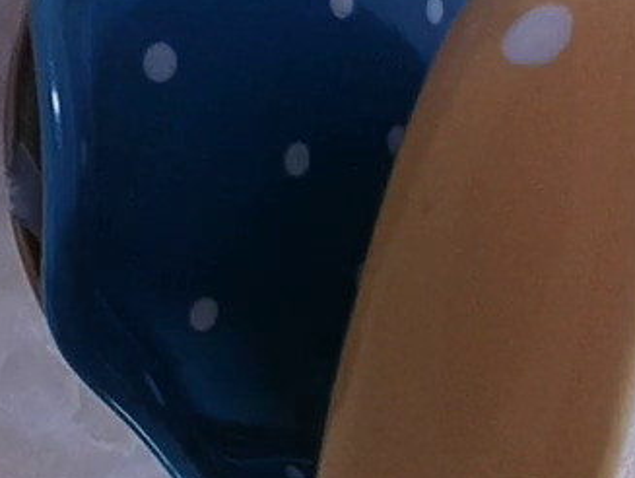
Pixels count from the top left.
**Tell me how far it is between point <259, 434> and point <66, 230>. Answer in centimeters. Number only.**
7.2

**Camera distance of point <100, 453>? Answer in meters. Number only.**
0.162

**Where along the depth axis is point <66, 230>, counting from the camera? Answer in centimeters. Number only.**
9.5

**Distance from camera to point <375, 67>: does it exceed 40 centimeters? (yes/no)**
no

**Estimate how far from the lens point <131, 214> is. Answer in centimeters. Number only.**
13.0

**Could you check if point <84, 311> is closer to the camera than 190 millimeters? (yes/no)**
yes

